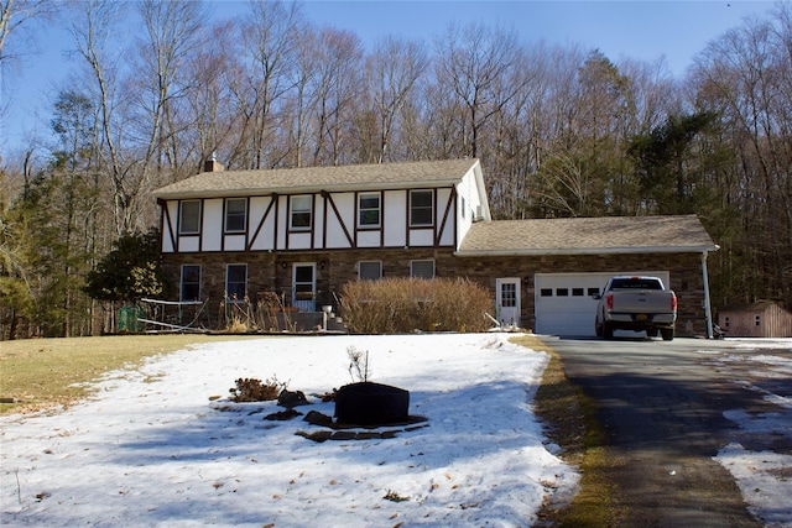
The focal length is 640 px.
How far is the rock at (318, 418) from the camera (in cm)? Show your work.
Edges: (304, 416), (333, 424)
Actual size ≈ 33.4 cm
Size in the image = √((333 − 304)² + (424 − 416)²) = 30 px
Depth = focal length × actual size ÷ size in the image = 640 × 33.4 ÷ 30 = 712.5 cm
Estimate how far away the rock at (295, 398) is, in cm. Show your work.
Edges: (277, 401), (309, 403)
Actual size ≈ 40.1 cm
Size in the image = √((309 − 277)² + (403 − 401)²) = 32 px
Depth = focal length × actual size ÷ size in the image = 640 × 40.1 ÷ 32 = 802.0 cm
